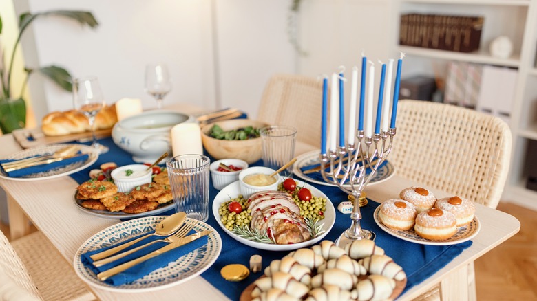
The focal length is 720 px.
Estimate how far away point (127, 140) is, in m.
1.815
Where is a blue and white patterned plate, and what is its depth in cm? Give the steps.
Pixel: (160, 274)
Edge pixels: (75, 258), (218, 255)
Apparent size = sqrt((218 - 75)**2 + (258 - 255)**2) = 143 px
Real size ~ 26.1 cm
Depth = focal length * real size / apparent size = 720 * 26.1 / 143 = 131.4 cm
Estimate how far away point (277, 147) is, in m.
1.674
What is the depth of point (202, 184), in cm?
147.0
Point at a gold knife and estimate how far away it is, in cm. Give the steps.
Pixel: (151, 255)
Edge pixels: (97, 277), (210, 230)
Apparent size = sqrt((210 - 97)**2 + (277 - 230)**2) = 122 px
Real size ~ 21.8 cm
Depth = focal length * real size / apparent size = 720 * 21.8 / 122 = 128.7 cm
